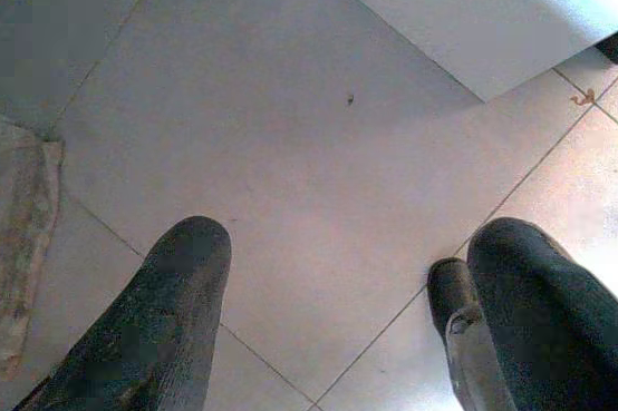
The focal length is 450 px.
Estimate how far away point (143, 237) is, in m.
0.67
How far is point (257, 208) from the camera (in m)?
0.64
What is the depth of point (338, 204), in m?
0.62
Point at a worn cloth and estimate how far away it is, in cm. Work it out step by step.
Location: (7, 242)
Endpoints: (11, 121), (11, 373)
Apparent size = 373 - 121 = 252 px
Actual size ≈ 39.6 cm
Distance from the camera = focal length × actual size / apparent size = 450 × 39.6 / 252 = 70.7 cm
